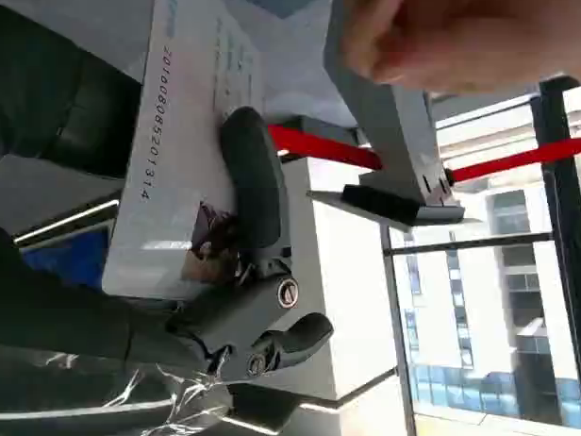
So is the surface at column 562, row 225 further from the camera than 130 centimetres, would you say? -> yes
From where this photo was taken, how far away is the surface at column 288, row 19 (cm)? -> 186.9 centimetres
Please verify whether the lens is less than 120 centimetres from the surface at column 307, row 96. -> no
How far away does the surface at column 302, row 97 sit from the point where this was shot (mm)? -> 2830 millimetres
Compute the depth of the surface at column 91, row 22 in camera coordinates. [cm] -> 173.3 centimetres
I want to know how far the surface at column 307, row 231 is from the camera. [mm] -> 2761 millimetres
